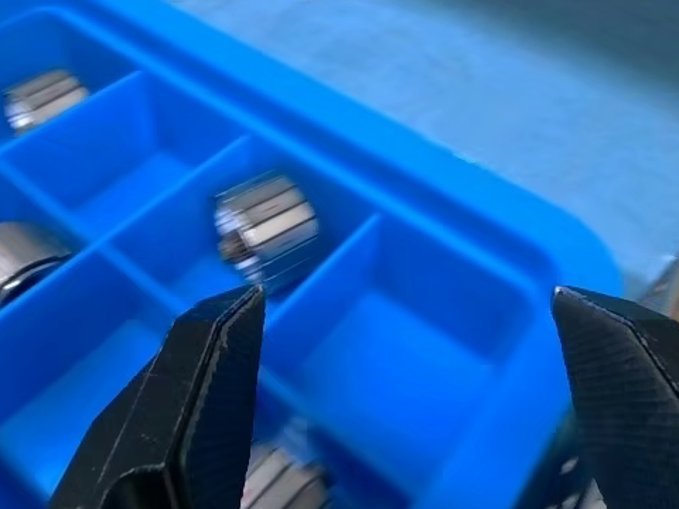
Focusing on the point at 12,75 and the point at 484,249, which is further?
the point at 12,75

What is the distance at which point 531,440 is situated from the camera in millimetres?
105

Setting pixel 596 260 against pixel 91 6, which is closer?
pixel 596 260

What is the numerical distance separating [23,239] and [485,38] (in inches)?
9.02

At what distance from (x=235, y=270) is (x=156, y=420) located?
0.110 metres

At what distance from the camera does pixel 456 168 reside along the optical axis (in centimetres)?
14.2

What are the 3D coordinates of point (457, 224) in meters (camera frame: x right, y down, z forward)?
(0.030, -0.008, 0.139)

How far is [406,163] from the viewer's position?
0.469ft

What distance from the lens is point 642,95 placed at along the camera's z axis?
0.255 meters

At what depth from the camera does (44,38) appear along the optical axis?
0.196m

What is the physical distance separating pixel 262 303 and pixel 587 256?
0.075m

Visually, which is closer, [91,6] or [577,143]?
[91,6]

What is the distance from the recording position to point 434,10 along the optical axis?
29.2cm

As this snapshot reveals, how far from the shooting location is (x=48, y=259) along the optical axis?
14.7 centimetres

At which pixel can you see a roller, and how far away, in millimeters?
[265,225], 153 millimeters

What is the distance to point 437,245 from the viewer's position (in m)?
0.144

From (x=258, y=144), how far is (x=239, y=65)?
0.97 inches

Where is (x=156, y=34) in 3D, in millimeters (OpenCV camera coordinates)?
(-58, -70, 176)
